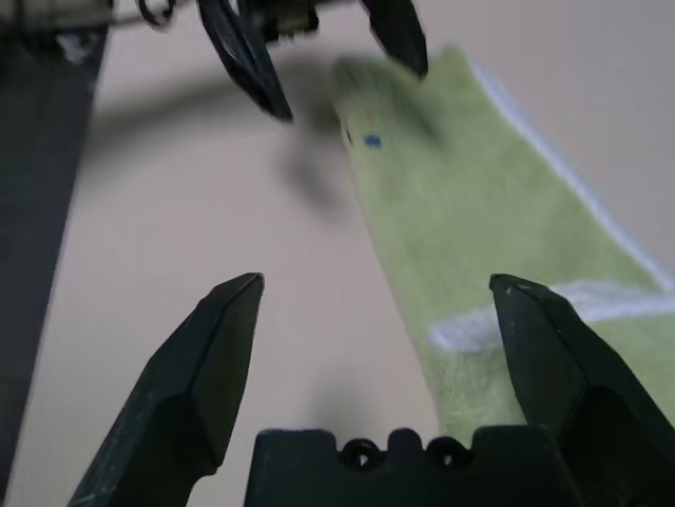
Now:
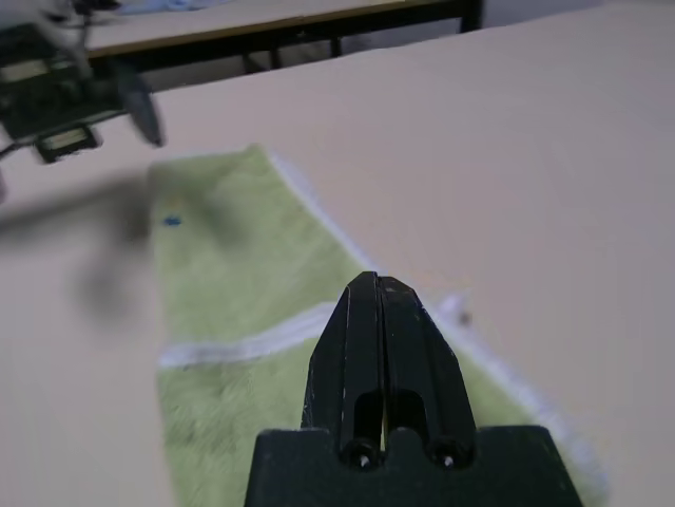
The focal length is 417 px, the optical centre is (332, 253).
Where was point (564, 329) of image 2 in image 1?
out of view
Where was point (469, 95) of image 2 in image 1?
out of view
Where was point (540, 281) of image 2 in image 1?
out of view
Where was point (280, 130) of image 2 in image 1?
[472, 29]
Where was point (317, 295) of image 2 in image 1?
[564, 268]
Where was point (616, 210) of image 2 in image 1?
out of view
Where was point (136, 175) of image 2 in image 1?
[312, 68]
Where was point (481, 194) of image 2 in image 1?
out of view
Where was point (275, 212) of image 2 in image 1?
[493, 146]
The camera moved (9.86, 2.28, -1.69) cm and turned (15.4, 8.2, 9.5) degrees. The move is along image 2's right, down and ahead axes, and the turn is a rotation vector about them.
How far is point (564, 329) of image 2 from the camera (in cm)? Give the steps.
In image 1: out of view, so can't triangulate
Depth by eye ~ 21.3 cm
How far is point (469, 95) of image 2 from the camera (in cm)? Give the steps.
In image 1: out of view, so can't triangulate
Depth by eye ~ 48.4 cm
